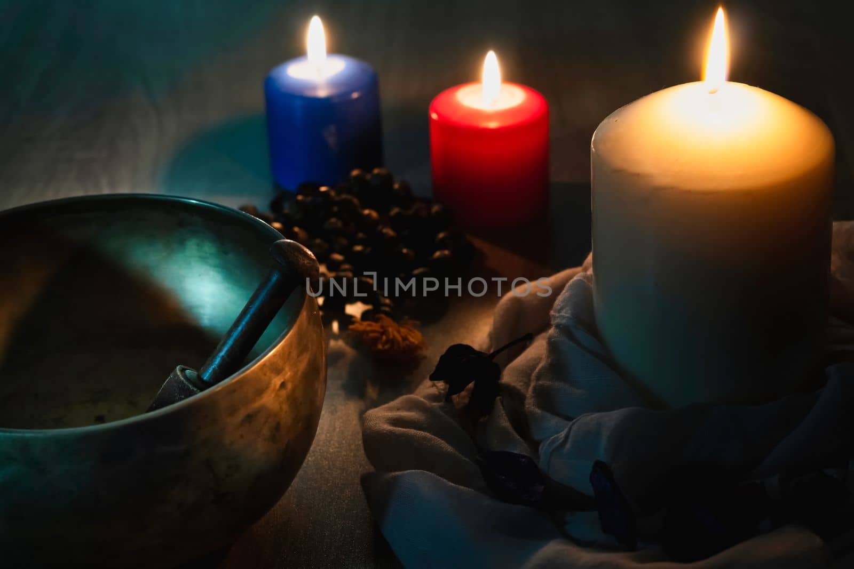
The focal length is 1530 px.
> 7 centimeters wide hole, the blue candle at (322,115) pass or not
yep
> The blue candle at (322,115) or the white pillar candle at (711,240): which one is farther away from the camera? Reply in plain English.
Of the blue candle at (322,115) and the white pillar candle at (711,240), the one sitting further away is the blue candle.
> Does the red candle at (491,150) measure wider than 9 centimeters across?
nope
> 4 centimeters: is the white pillar candle at (711,240) wider than that?
yep
